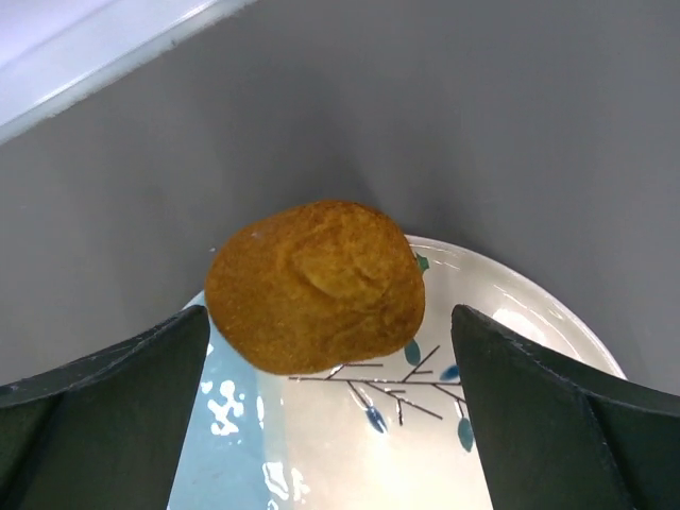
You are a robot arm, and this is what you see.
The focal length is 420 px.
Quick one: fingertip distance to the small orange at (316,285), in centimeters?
Close to 4.0 centimeters.
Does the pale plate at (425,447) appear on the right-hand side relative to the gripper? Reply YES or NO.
YES
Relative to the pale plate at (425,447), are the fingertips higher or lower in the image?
In the image, the fingertips appear higher than the pale plate at (425,447).
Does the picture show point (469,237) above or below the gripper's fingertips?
Point (469,237) appears above the gripper's fingertips in the picture.
